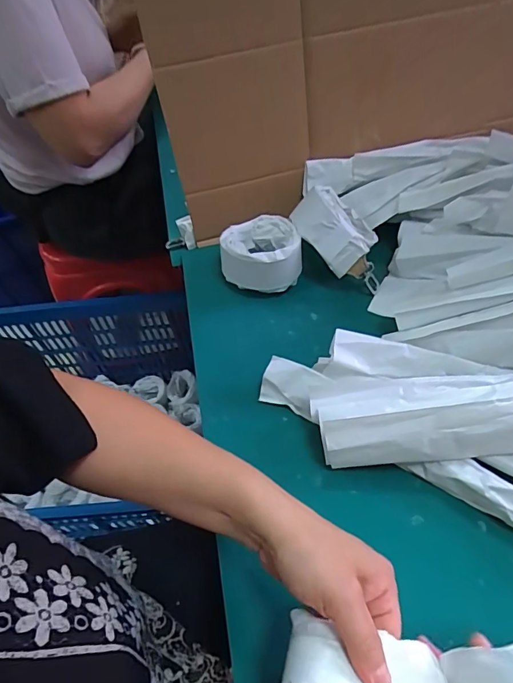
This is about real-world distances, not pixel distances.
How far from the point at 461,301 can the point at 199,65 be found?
0.384 metres

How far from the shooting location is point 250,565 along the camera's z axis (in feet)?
1.159

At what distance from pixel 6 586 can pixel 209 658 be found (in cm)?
27.9

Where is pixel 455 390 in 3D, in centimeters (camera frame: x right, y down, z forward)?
(17.5, 4.4, 37.9)

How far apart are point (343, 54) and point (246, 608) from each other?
52.0 centimetres

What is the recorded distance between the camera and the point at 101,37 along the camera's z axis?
1.046 meters

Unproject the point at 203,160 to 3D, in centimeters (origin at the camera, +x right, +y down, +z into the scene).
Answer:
(-9.7, -33.1, 83.4)

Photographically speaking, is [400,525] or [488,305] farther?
[488,305]

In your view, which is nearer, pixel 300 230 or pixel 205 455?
pixel 205 455

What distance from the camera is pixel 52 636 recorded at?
20.0 cm

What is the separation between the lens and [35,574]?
214 millimetres

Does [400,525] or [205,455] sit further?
[400,525]

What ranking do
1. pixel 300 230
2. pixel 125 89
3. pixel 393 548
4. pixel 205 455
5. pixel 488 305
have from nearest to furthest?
pixel 205 455 < pixel 393 548 < pixel 488 305 < pixel 300 230 < pixel 125 89

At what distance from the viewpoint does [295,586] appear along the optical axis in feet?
0.808

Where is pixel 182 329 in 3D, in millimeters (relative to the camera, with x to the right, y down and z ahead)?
(-186, -28, 1117)

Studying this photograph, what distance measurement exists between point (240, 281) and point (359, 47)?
264mm

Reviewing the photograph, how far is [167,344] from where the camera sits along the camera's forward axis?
116.7 cm

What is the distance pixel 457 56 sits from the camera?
0.523 m

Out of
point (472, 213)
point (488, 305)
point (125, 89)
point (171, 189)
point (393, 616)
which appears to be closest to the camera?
point (393, 616)

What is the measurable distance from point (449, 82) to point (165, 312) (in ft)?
2.373

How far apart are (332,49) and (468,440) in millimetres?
402

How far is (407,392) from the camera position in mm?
388

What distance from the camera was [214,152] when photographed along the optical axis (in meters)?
0.793
